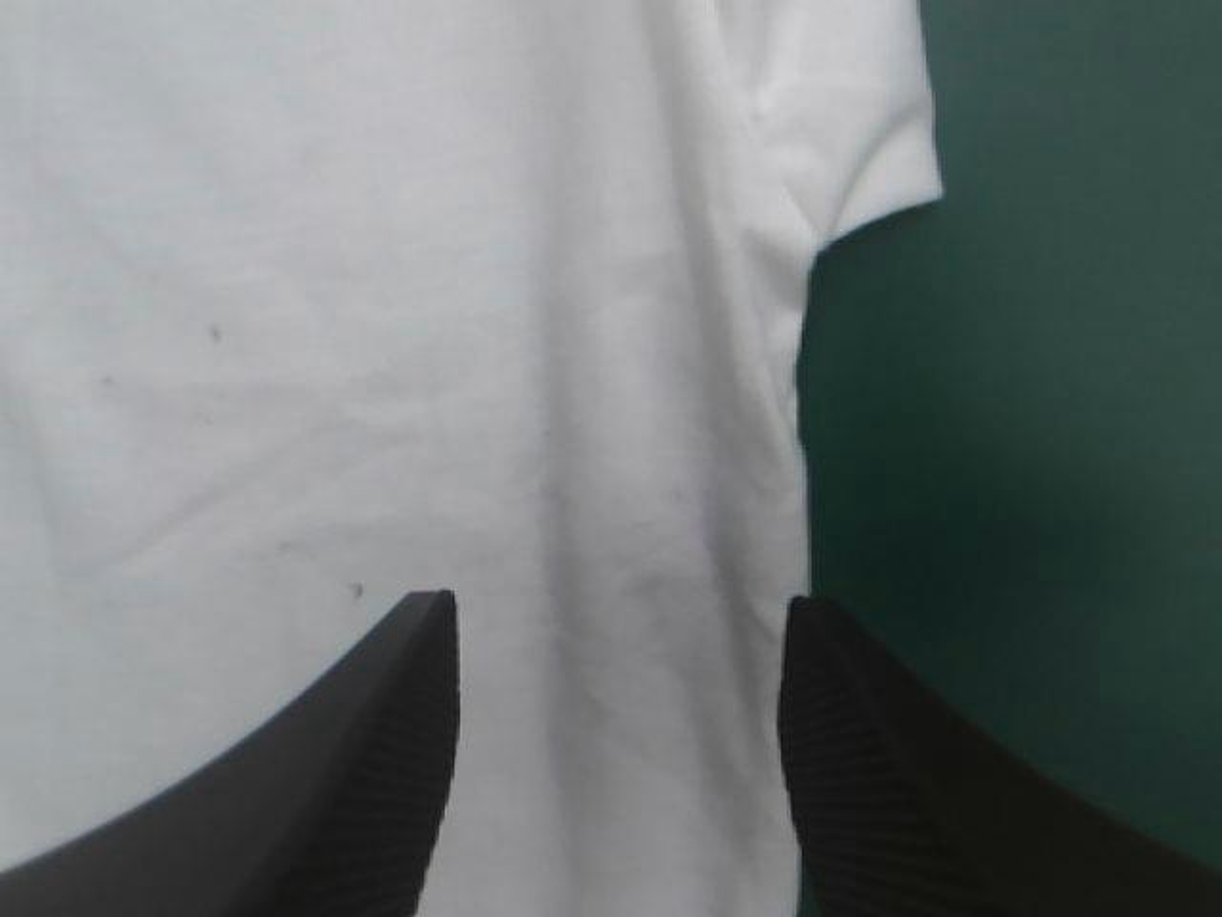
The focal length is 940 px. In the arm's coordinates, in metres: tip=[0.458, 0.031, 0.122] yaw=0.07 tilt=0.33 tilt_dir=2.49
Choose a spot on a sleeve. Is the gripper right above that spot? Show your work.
Sleeve: at (858, 132)
Spot straight below the gripper: (668, 580)
Error right in the image ≈ 0.026 m
Error up in the image ≈ 0.071 m
Image right, in the arm's axes = (cos(yaw), sin(yaw)) = (cos(0.07), sin(0.07)) = (0.998, 0.070)
Image up, in the arm's axes = (-sin(yaw), cos(yaw)) = (-0.070, 0.998)
Move = error right × image right + error up × image up = 0.026 × (0.998, 0.070) + 0.071 × (-0.070, 0.998) = (0.021, 0.073) m
Target = tip + move = (0.458, 0.031) + (0.021, 0.073) = (0.479, 0.104) m
Distance to move = √(0.021² + 0.073²) = 0.076 m
Lined up (within 0.02 m)? 0.076 ≥ 0.02, so no
